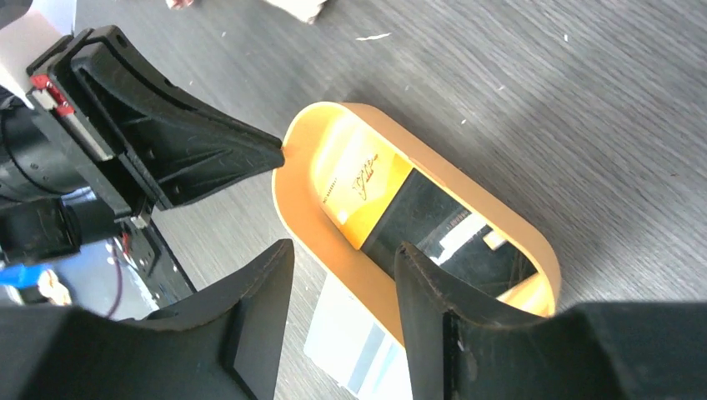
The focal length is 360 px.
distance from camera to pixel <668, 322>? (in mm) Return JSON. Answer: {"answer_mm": 33}
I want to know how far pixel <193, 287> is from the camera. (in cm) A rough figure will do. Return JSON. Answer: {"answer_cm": 46}
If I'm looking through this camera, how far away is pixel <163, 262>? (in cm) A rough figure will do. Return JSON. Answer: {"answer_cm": 49}
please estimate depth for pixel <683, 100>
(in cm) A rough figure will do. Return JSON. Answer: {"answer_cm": 15}
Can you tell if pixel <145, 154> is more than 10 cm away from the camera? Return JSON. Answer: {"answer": true}
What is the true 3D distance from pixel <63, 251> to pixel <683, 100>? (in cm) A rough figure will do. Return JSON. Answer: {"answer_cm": 59}
